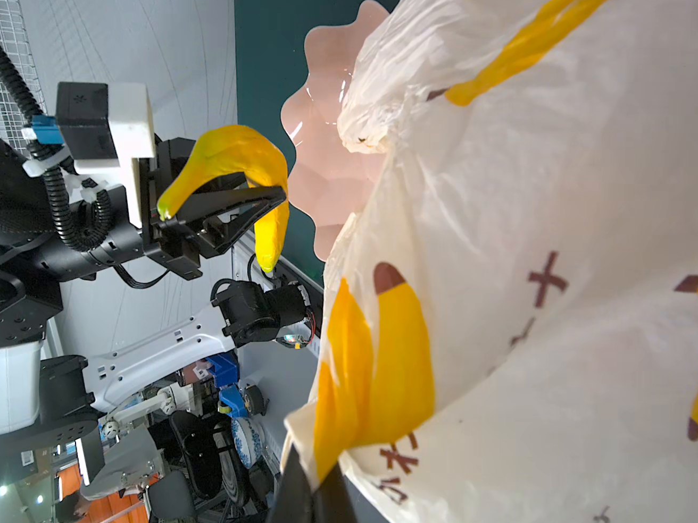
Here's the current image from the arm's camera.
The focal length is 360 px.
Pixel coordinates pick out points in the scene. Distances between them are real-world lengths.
A straight line from point (7, 415) to point (61, 405) would be 6.7 cm long.
Looking through the camera, point (100, 148) is about 20.3 cm away.
The distance from the camera to point (61, 405) is 40.5 cm.
From the lens, point (85, 422) is about 42.2 cm away.
